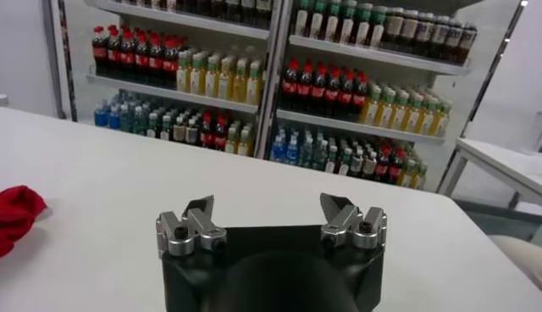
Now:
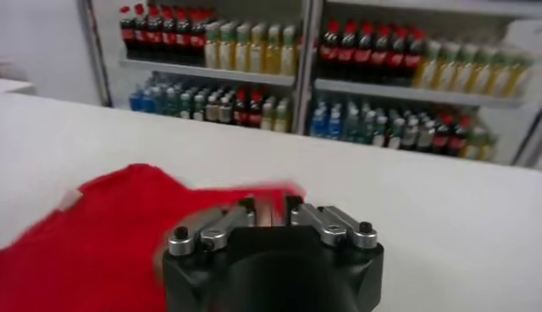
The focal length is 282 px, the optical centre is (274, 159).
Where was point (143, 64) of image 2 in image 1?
[112, 82]
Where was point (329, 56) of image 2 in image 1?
[289, 90]
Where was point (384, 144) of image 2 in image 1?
[335, 170]
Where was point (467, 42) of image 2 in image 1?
[402, 89]
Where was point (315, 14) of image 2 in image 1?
[279, 54]
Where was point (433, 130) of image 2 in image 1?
[375, 160]
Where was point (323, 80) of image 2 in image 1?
[284, 110]
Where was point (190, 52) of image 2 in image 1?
[162, 75]
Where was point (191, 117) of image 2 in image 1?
[157, 136]
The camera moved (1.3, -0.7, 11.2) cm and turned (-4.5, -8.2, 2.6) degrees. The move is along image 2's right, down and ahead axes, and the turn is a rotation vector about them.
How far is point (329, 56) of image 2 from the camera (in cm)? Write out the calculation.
Same point in image 1: (289, 90)
Lens distortion: small
Without the rotation = (289, 90) rotated by (4.5, 8.2, -2.6) degrees = (327, 63)
Shift in y = 63 - 56 = 7 px, too small to triangulate
Depth by eye ≈ 123.7 cm
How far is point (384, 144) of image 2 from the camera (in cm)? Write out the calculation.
Same point in image 1: (335, 170)
Lens distortion: small
Without the rotation = (335, 170) rotated by (4.5, 8.2, -2.6) degrees = (379, 144)
Shift in x = 379 - 384 = -5 px, too small to triangulate
Depth by eye ≈ 138.7 cm
